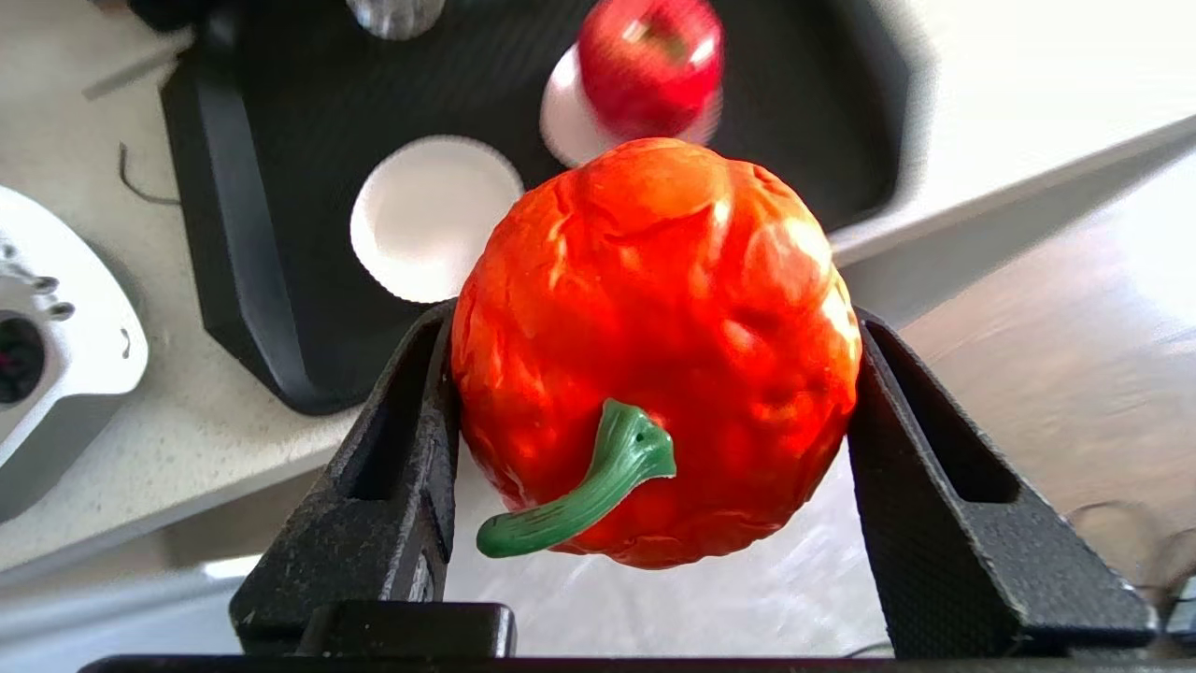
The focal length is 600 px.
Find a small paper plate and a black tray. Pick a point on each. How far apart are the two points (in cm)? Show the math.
Small paper plate: pixel (442, 190), depth ≈ 37.3 cm
Black tray: pixel (296, 96), depth ≈ 40.8 cm
Gap in the image plane ≈ 13.2 cm
Depth gap = 40.8 - 37.3 = 3.5 cm
Distance = sqrt(gap in the image plane^2 + depth gap^2) = sqrt(13.2^2 + 3.5^2) = 13.7 cm
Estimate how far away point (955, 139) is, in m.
0.355
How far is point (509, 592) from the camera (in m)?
1.110
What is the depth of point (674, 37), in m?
0.300
